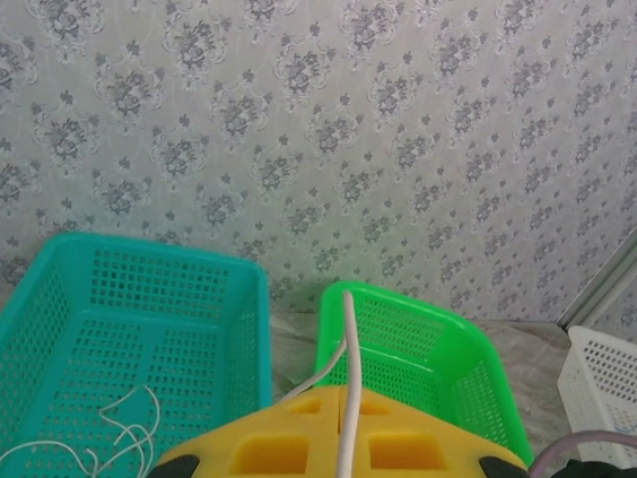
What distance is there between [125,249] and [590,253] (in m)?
0.805

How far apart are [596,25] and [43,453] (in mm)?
787

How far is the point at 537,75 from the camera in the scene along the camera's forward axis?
0.567m

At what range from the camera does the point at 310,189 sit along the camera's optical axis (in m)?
0.593

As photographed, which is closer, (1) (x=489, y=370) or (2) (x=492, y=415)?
(2) (x=492, y=415)

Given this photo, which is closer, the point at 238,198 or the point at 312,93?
the point at 312,93

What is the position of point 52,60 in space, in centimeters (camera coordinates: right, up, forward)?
(-25.8, 17.3, 43.6)

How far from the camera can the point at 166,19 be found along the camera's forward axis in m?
0.437

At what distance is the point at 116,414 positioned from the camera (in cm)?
48.4

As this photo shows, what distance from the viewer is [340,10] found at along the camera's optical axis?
0.468m

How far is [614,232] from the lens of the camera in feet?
2.637

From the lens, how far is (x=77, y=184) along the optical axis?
20.33 inches

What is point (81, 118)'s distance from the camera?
18.65 inches

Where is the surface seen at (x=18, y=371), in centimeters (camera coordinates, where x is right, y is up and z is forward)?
(-29.2, -12.8, 43.4)

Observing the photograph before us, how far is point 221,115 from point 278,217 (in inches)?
6.29

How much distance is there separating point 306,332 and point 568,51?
525mm

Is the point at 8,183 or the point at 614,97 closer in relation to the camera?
the point at 8,183

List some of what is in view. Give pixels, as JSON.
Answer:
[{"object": "whitish cable", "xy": [355, 357]}]
